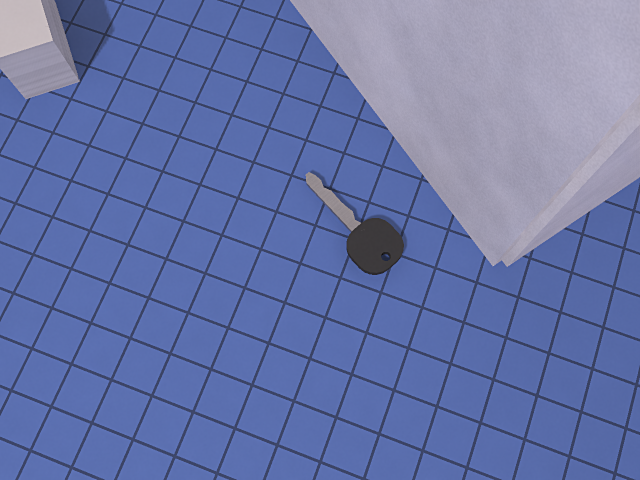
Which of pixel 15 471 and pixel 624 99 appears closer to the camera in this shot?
pixel 624 99

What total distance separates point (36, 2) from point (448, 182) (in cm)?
18.7

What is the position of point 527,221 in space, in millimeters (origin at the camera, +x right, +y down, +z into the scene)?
(71, -6, 244)

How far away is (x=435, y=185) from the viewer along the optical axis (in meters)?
0.304

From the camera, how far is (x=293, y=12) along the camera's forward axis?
13.20 inches

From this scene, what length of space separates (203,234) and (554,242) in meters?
0.148

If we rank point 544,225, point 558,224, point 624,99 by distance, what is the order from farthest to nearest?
point 558,224 > point 544,225 > point 624,99

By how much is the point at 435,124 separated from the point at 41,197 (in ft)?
0.561

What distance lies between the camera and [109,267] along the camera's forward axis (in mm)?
300

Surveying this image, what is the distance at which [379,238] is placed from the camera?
29.8 centimetres

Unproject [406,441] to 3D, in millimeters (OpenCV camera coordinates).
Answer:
(34, 78, 278)

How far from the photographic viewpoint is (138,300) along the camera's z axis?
0.295 meters

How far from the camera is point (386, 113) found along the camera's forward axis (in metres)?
0.308

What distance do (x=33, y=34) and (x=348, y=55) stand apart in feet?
0.431

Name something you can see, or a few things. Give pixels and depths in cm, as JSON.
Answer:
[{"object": "key", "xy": [363, 234], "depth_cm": 29.9}]

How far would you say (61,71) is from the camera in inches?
12.36

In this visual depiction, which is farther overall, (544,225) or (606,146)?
(544,225)

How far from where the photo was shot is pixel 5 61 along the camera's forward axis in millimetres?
295
